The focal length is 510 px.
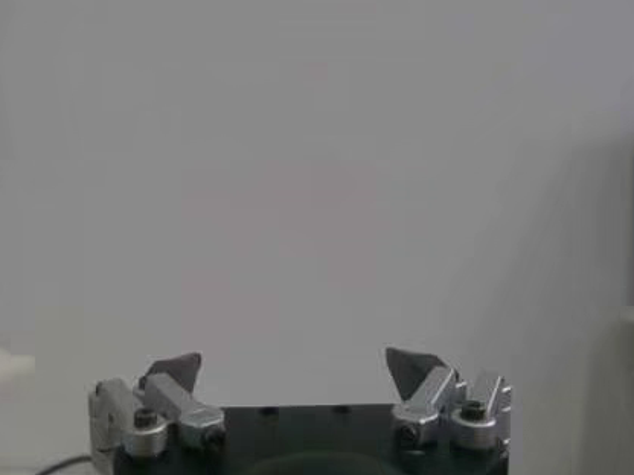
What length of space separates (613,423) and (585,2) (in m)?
0.533

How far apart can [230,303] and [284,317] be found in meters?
0.064

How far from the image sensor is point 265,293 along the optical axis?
0.588 m

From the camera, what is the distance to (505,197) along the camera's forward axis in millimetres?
641

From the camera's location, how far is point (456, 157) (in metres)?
0.634

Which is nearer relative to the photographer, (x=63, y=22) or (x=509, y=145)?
(x=63, y=22)

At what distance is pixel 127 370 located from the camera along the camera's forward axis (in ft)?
1.828

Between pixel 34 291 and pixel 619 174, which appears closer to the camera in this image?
pixel 34 291

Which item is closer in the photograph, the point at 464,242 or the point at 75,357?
the point at 75,357

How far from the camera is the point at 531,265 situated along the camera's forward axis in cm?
64.0

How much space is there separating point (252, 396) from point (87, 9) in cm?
48.9

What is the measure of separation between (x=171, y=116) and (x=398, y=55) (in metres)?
0.285

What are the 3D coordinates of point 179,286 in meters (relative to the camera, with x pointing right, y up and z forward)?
(-0.160, -0.057, 0.573)

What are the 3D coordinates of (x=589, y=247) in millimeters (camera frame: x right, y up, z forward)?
(339, -13, 653)

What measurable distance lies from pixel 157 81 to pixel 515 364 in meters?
0.548

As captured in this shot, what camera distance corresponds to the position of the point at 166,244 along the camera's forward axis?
575 mm

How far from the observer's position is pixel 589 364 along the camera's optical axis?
64.3 centimetres

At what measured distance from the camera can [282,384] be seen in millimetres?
582

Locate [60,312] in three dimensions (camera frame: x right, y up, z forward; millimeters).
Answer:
(-292, -86, 553)

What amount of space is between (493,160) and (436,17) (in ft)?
0.623

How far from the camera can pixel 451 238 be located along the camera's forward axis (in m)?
0.627
